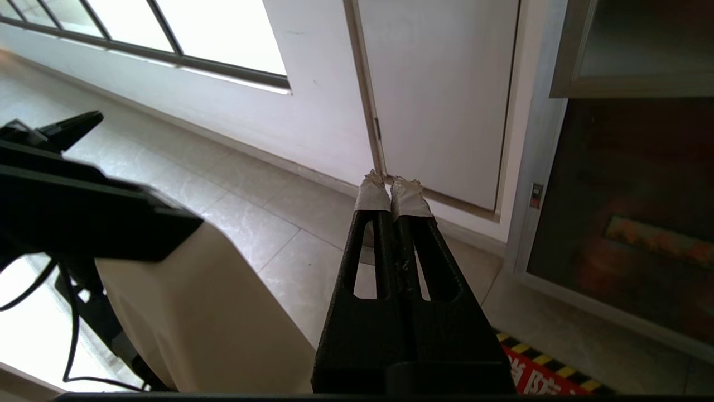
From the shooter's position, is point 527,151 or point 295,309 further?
point 295,309

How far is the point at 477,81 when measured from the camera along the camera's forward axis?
3.586 ft

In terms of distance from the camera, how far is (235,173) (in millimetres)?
2224

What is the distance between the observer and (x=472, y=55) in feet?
3.44

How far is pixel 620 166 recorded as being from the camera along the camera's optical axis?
0.77m

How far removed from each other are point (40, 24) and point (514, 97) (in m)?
4.42

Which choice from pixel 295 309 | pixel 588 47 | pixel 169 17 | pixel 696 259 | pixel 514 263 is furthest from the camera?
pixel 169 17

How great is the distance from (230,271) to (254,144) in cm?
218.8

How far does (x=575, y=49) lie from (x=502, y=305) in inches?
41.50

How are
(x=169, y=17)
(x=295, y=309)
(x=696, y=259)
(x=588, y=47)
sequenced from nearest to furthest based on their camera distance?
(x=588, y=47), (x=696, y=259), (x=295, y=309), (x=169, y=17)

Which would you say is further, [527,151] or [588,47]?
[527,151]

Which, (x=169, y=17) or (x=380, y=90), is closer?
(x=380, y=90)

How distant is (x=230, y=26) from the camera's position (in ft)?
5.63

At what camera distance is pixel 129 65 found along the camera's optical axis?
2601mm

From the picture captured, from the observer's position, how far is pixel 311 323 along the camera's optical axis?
57.20 inches

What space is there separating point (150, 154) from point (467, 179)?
230.1 cm

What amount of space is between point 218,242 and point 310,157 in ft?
5.91

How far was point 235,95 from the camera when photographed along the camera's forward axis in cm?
196.0

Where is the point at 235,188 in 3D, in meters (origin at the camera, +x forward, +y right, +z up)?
(2.122, -0.732, 0.066)

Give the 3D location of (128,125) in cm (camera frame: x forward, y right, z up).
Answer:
(298.2, -193.7, 61.8)

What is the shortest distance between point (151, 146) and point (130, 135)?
0.35 m

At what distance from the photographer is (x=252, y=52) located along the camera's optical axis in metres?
1.75

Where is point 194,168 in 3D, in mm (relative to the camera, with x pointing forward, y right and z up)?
(2361, -1084, 209)
